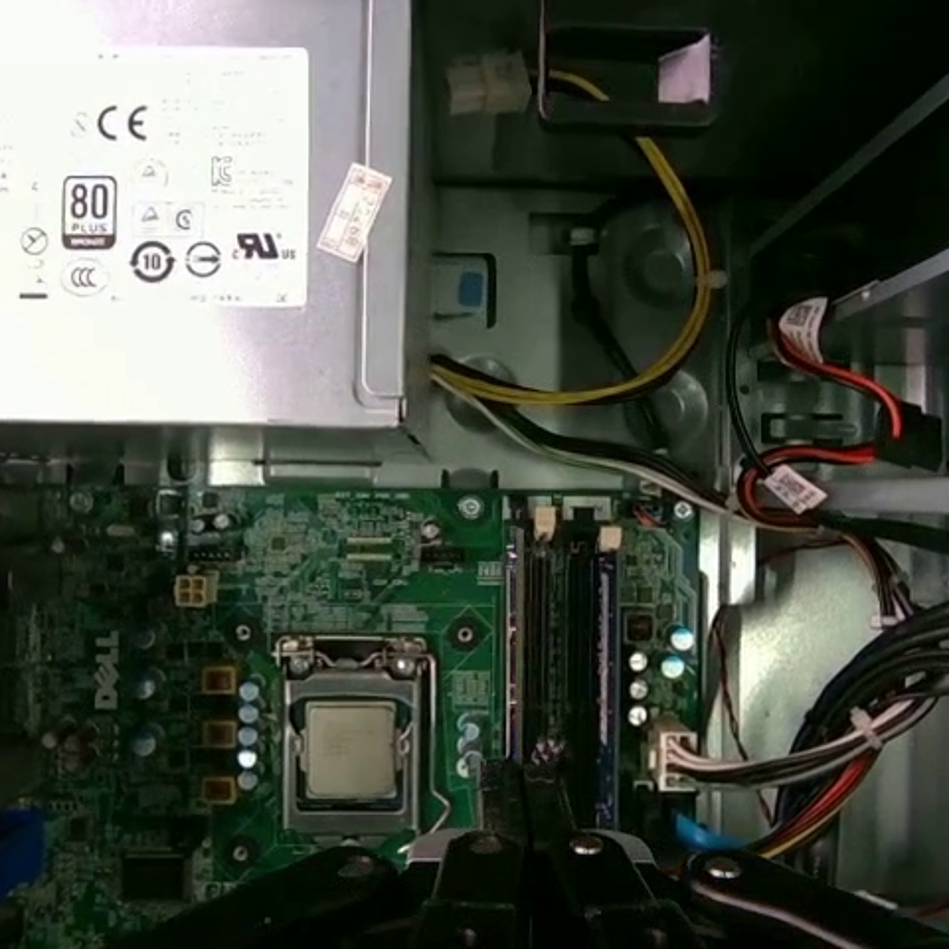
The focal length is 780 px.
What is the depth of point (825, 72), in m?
0.178
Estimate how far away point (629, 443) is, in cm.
27.8
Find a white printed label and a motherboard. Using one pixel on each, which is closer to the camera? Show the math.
White printed label: pixel (345, 236), depth ≈ 12.6 cm
Motherboard: pixel (258, 677), depth ≈ 26.4 cm
Depths: 12.6 < 26.4
Closer: white printed label
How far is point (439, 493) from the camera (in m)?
0.268
